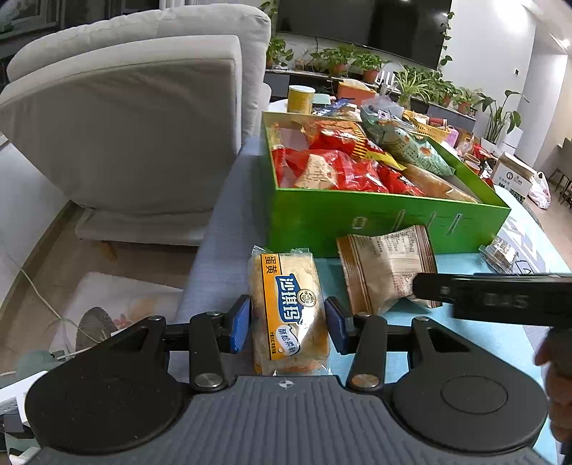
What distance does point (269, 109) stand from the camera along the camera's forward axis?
2.908 ft

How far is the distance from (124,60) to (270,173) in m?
0.29

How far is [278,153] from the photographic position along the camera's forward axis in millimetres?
263

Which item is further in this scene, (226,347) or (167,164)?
(167,164)

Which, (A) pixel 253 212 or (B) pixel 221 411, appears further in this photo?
(A) pixel 253 212

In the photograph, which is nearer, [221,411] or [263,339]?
[221,411]

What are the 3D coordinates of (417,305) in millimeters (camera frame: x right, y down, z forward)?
(109, 54, 198)

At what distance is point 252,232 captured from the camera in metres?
0.25

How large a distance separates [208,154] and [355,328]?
45.2 cm

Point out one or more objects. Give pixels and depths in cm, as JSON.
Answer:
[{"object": "yellow-labelled cake pack", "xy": [290, 311], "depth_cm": 13.5}, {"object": "green box", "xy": [386, 222], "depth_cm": 21.3}, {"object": "grey sofa", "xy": [143, 118], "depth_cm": 35.6}, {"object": "blue mat", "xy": [483, 336], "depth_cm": 17.8}]

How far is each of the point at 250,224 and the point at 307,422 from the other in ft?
0.72

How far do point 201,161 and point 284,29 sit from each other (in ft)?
6.80

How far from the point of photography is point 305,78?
76.42 inches

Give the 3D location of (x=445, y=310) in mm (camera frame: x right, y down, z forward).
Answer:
(141, 61, 199)

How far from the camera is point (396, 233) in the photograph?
0.21 metres

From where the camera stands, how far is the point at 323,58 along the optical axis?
74.24 inches

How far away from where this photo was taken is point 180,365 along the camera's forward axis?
14.6cm

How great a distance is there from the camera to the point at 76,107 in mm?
296
